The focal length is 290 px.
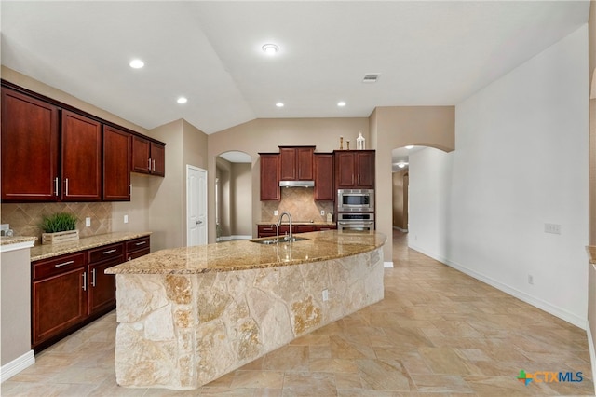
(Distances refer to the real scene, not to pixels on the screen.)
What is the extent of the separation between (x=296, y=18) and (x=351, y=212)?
3615 millimetres

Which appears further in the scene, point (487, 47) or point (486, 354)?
point (487, 47)

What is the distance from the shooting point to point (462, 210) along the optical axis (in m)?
5.20

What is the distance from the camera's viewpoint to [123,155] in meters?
3.98

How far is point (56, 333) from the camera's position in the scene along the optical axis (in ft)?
8.80

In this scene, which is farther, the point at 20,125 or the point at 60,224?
the point at 60,224

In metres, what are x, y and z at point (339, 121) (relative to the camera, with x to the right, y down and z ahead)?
(0.91, -1.68, 6.26)

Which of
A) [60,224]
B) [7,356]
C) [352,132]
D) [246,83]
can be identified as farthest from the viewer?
[352,132]

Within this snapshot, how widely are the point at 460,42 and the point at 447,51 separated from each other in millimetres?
215

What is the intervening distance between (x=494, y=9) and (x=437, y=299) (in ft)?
11.0

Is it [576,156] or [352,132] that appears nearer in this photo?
[576,156]

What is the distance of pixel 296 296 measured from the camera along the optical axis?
8.79 ft

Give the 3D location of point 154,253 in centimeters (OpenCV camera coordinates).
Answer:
(-122, 47, 243)

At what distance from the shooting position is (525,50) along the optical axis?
3.43 metres

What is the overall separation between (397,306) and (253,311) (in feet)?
6.77

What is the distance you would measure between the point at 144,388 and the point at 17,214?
2.26 metres

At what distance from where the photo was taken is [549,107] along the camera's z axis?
334cm

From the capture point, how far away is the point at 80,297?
9.72ft

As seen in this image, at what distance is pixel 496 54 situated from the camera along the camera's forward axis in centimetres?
354

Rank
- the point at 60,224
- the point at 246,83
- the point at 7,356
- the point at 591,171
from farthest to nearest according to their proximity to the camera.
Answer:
1. the point at 246,83
2. the point at 60,224
3. the point at 591,171
4. the point at 7,356

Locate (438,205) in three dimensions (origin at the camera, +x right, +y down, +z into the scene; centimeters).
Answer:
(304, 15, 620)

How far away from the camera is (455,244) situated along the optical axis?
215 inches

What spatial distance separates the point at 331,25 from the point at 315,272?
2549 mm
